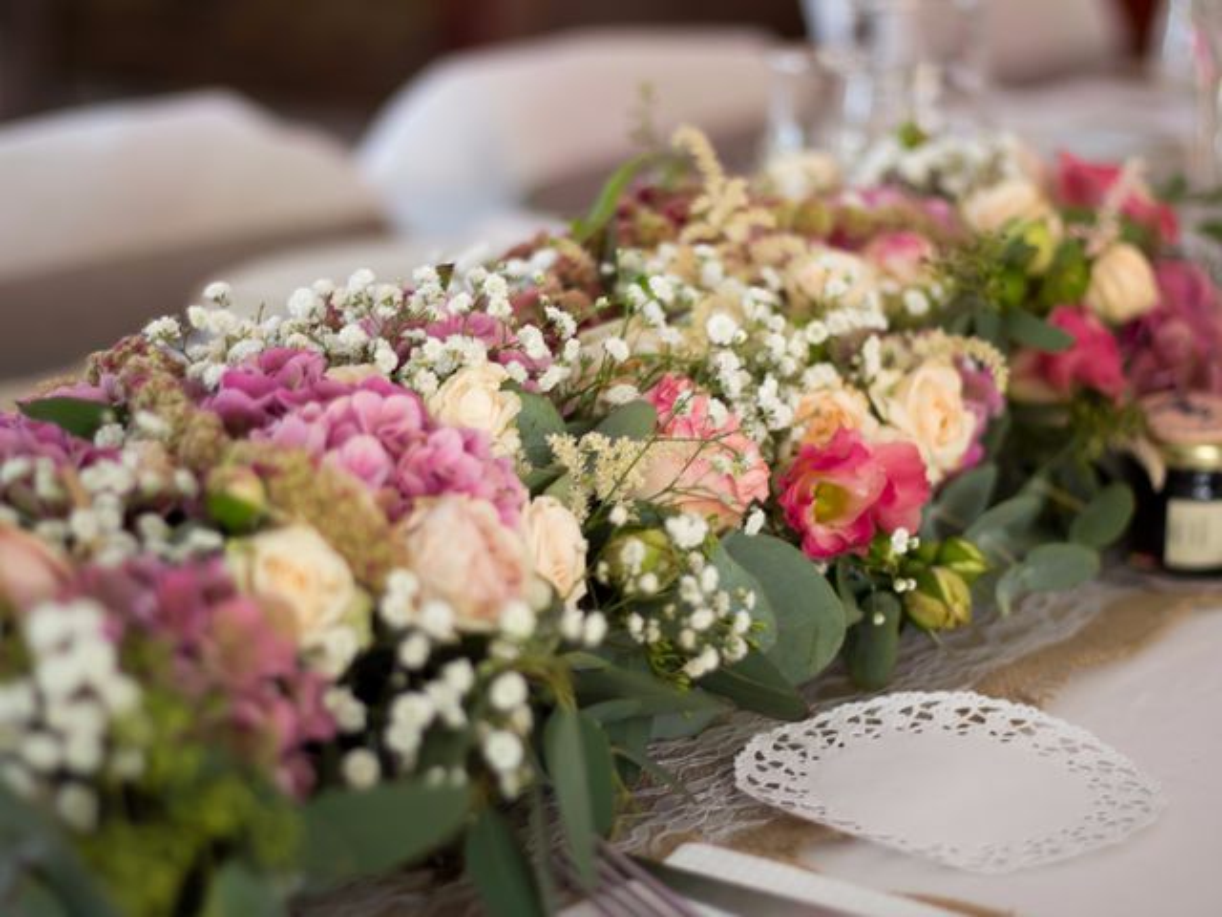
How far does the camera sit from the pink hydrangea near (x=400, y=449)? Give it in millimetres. 716
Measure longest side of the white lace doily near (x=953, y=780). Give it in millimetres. 137
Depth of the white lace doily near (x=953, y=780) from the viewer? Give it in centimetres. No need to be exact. 78
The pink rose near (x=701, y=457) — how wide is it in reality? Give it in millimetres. 52
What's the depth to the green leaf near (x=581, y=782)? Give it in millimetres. 710
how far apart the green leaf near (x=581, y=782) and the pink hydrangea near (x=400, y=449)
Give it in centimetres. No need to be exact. 11
